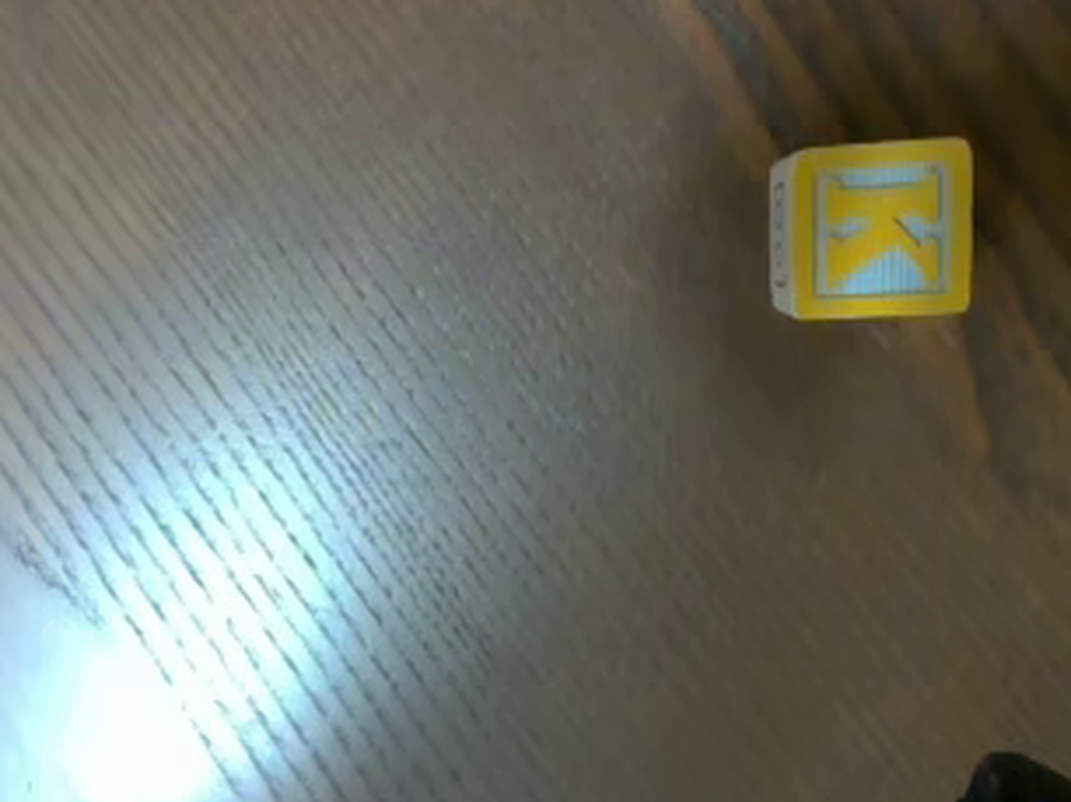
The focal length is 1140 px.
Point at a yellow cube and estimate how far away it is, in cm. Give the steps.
Location: (862, 197)
Opposite edges: (771, 227), (967, 227)
Apparent span = 967 - 771 = 196 px
Real span ≈ 3.2 cm
Depth = focal length · real span / apparent span = 1140 · 3.2 / 196 = 18.6 cm
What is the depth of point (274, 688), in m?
0.268
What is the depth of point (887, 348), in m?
0.229
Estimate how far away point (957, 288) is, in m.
0.197
